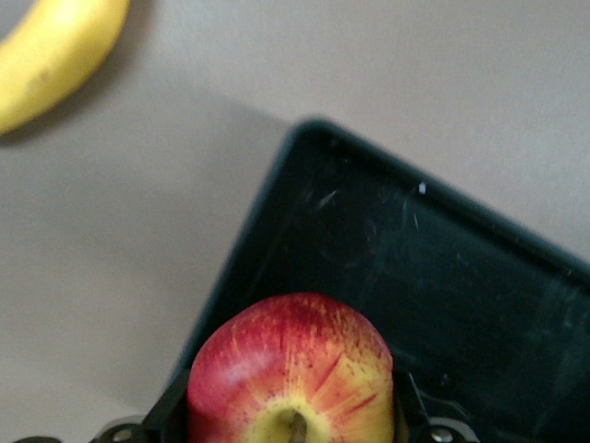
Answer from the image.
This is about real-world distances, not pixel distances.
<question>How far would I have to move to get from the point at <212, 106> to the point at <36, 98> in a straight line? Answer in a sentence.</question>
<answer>The point at <212, 106> and the point at <36, 98> are 4.2 inches apart.</answer>
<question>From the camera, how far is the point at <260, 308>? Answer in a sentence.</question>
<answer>The distance between the lens and the point at <260, 308> is 5.7 inches.</answer>
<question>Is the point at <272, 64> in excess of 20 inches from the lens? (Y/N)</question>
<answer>N</answer>
